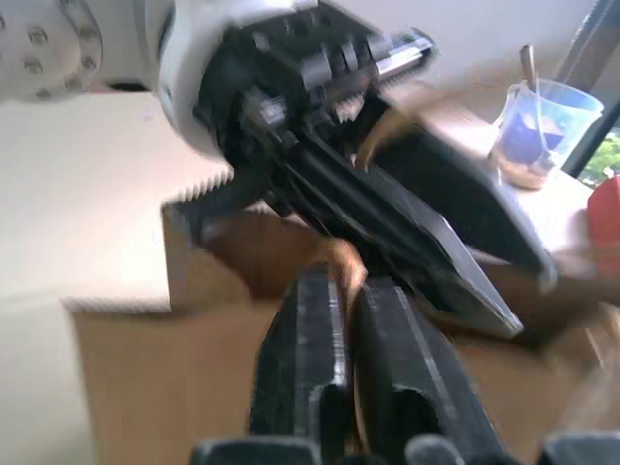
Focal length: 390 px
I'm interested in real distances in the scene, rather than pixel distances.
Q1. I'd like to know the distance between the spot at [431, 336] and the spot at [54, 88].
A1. around 16.2 centimeters

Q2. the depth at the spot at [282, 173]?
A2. around 12.2 centimeters

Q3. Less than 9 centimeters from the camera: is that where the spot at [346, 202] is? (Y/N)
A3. N

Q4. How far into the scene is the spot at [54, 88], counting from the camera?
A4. around 14.8 centimeters

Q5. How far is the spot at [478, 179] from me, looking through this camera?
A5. around 11.8 centimeters

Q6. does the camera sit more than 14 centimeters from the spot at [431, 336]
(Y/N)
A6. N

